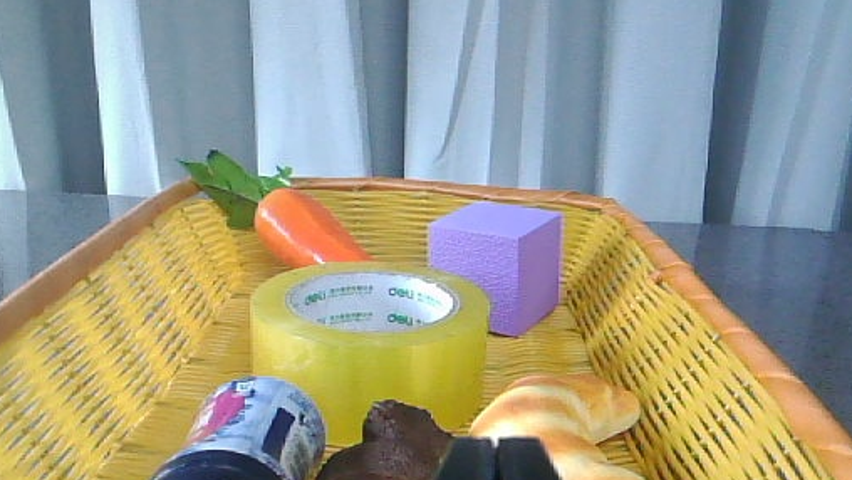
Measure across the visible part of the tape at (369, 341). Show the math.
Physical size ≈ 10.4 cm
Edge pixels: (252, 359), (485, 349)
Size in pixels = sqrt((485 - 252)^2 + (359 - 349)^2) = 233 px
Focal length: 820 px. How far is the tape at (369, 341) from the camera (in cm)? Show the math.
Depth = focal length * physical size / size in pixels = 820 * 10.4 / 233 = 36.6 cm
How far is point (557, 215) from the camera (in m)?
0.49
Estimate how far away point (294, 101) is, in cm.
72.1
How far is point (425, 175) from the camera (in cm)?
74.4
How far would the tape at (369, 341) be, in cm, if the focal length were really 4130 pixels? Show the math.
Depth = focal length * physical size / size in pixels = 4130 * 10.4 / 233 = 184.3 cm
